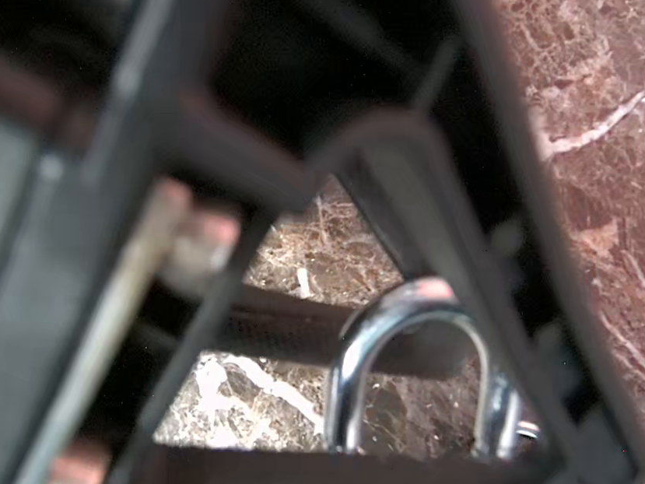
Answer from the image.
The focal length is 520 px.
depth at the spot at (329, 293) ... 21.2 centimetres
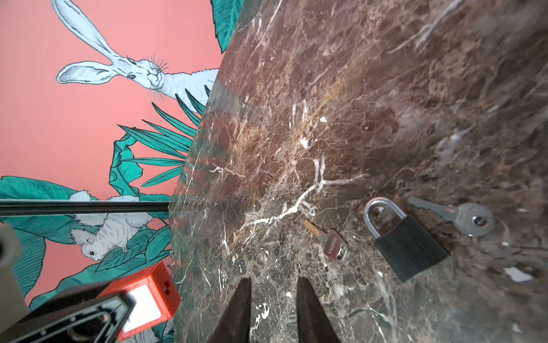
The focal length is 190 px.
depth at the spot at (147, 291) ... 14.5 centimetres
